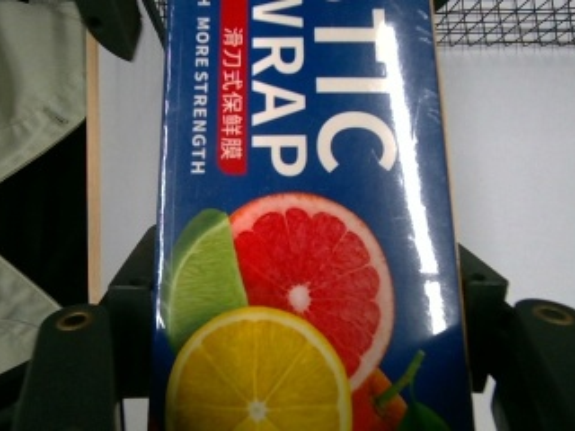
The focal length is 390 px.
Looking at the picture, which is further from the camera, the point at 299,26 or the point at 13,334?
the point at 13,334

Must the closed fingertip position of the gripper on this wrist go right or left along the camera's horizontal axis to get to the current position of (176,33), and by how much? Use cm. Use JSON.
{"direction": "left", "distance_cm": 1.8}

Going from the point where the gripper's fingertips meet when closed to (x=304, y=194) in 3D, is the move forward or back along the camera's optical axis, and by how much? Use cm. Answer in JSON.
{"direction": "back", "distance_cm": 5.2}

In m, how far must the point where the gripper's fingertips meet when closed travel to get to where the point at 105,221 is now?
0.20

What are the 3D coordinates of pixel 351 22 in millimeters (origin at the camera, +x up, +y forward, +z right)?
(32, 65, 10)

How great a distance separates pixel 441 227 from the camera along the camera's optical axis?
0.06m

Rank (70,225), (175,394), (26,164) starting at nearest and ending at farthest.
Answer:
(175,394)
(26,164)
(70,225)

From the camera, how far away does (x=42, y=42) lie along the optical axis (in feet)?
1.06

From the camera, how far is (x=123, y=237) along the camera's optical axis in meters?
0.27

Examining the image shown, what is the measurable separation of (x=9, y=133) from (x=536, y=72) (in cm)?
40.4

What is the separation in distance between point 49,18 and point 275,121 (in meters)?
0.37

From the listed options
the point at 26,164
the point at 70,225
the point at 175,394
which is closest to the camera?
the point at 175,394

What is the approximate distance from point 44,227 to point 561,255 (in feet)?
1.28

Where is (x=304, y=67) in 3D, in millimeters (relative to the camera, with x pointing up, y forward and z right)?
(24, 64, 3)

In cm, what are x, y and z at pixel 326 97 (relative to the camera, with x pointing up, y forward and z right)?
(1.9, 6.3, 0.6)

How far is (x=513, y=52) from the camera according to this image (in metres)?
0.30

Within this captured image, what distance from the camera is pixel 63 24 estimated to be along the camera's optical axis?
0.33m

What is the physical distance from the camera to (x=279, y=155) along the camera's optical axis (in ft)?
0.20

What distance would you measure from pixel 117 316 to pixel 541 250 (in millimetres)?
299

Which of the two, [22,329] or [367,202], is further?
[22,329]

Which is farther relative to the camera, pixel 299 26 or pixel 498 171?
pixel 498 171

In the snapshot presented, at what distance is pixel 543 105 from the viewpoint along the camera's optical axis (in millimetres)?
296

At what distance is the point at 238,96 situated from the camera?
0.205 ft

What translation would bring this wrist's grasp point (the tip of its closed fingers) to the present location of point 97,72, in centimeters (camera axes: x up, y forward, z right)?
(11.3, 16.7, -14.1)

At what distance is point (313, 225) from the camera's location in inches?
2.39

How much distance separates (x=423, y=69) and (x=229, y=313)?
0.164 feet
